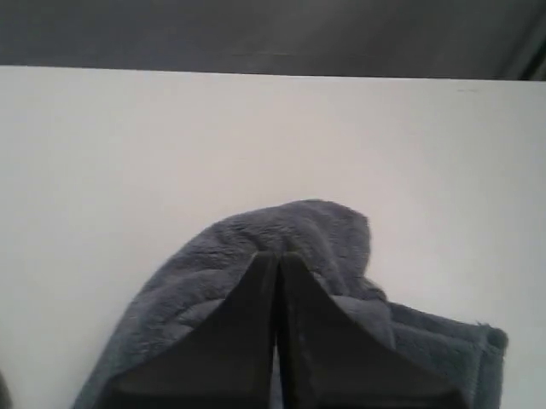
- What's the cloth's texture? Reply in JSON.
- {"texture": "soft and fuzzy"}
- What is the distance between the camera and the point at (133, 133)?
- It's 0.442 m away.
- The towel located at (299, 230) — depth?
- The towel located at (299, 230) sits about 0.283 m away.
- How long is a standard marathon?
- A standard marathon is about 42.2 kilometres long.
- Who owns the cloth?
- Can't tell from the photo.
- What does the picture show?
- A crumpled dark grey cloth lies on a pale, plain surface, with a dark gripper shape in front of it and a dark band along the top.
